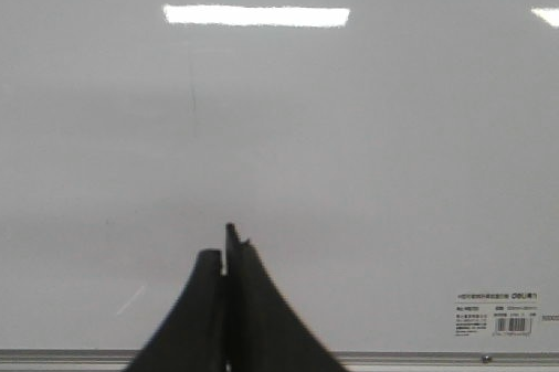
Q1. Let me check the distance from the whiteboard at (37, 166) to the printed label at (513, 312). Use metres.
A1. About 0.298 metres apart.

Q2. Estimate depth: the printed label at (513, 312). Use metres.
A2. 0.335 metres, roughly.

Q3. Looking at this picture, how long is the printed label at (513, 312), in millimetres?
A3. Estimated 51 millimetres.

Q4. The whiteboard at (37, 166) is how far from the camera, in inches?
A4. Somewhere near 12.1 inches.

